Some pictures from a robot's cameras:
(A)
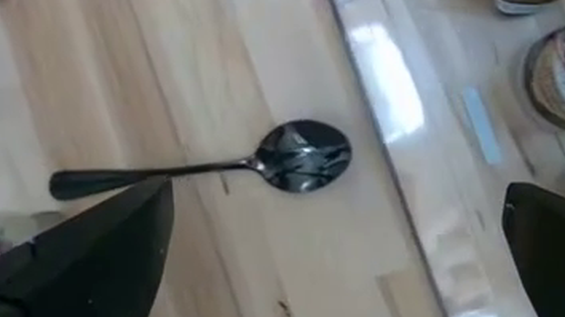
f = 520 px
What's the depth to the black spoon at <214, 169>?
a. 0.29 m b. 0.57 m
a. 0.29 m

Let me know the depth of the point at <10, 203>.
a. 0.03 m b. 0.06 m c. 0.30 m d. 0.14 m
c. 0.30 m

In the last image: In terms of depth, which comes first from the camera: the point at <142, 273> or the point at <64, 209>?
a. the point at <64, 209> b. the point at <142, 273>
b. the point at <142, 273>

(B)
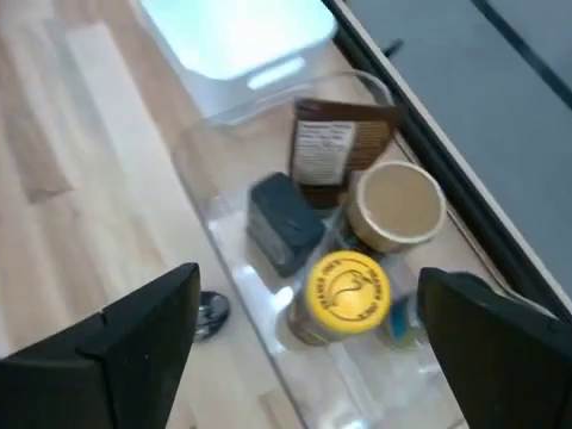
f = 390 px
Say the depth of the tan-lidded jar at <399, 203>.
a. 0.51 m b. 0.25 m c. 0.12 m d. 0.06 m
b. 0.25 m

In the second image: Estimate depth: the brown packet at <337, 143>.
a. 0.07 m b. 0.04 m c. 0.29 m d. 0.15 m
c. 0.29 m

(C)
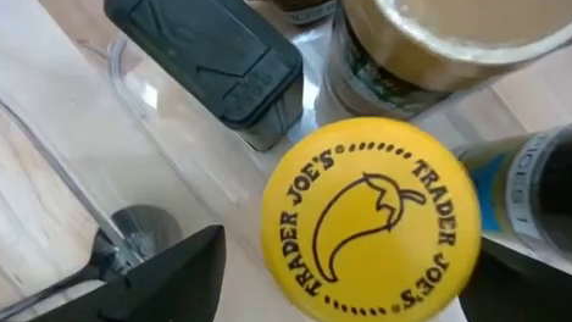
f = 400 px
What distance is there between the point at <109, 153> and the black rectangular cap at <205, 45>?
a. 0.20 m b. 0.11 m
b. 0.11 m

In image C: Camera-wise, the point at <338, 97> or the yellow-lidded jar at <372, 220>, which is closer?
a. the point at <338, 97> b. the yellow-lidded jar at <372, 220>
b. the yellow-lidded jar at <372, 220>

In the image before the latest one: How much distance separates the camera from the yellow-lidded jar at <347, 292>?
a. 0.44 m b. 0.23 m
b. 0.23 m

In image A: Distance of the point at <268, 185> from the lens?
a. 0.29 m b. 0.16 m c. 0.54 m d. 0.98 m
a. 0.29 m

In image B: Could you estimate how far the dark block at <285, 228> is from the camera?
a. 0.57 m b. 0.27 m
b. 0.27 m

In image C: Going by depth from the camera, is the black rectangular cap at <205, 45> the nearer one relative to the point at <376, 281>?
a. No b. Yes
a. No

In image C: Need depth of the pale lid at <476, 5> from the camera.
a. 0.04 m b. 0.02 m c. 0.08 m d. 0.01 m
c. 0.08 m

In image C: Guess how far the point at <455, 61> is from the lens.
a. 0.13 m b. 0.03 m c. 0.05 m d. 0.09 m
d. 0.09 m

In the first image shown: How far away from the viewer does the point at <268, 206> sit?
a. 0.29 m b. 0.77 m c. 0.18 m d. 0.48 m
a. 0.29 m

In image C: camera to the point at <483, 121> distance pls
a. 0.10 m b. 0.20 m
b. 0.20 m

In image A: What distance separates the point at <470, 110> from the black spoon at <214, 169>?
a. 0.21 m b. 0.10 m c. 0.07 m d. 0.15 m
d. 0.15 m

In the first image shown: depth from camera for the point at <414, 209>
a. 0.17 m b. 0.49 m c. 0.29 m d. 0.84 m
c. 0.29 m

